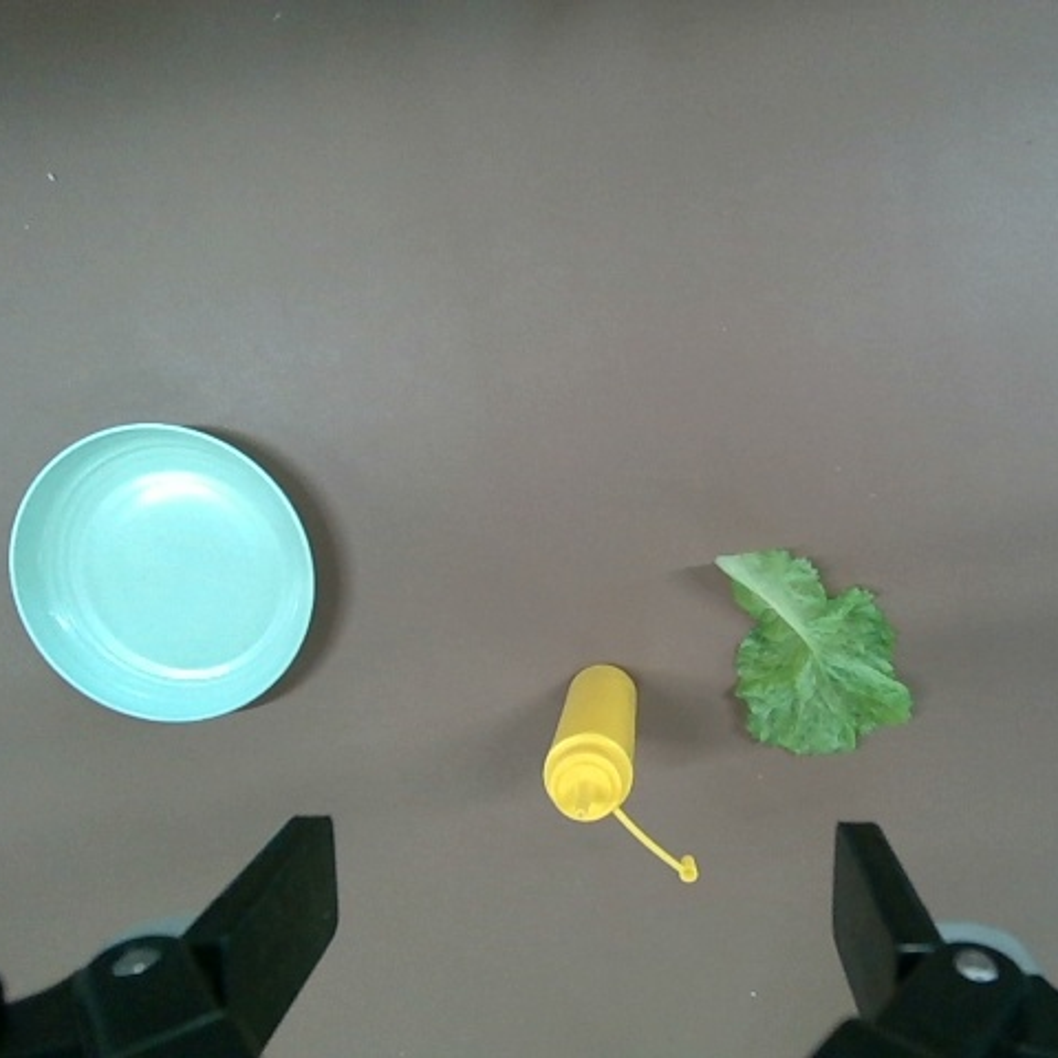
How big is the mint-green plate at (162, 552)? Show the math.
Actual size ≈ 19.8 cm
Edge pixels: (22, 503), (300, 642)
Apparent size = √((300 - 22)² + (642 - 503)²) = 311 px
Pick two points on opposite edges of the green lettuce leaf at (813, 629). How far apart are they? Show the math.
Actual size ≈ 13.9 cm
Edge pixels: (804, 558), (831, 752)
Apparent size = √((831 - 804)² + (752 - 558)²) = 196 px
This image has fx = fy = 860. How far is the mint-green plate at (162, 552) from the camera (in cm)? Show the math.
Distance = focal length · actual size / apparent size = 860 · 19.8 / 311 = 54.8 cm
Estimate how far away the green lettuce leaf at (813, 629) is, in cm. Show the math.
Distance = focal length · actual size / apparent size = 860 · 13.9 / 196 = 61.0 cm
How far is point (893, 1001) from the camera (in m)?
0.10
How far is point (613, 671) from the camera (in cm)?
58.1
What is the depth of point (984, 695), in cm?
59.1
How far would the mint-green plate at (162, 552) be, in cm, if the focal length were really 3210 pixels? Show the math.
Distance = focal length · actual size / apparent size = 3210 · 19.8 / 311 = 204.4 cm
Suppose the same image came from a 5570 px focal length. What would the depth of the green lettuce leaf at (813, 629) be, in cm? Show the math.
Distance = focal length · actual size / apparent size = 5570 · 13.9 / 196 = 395.0 cm
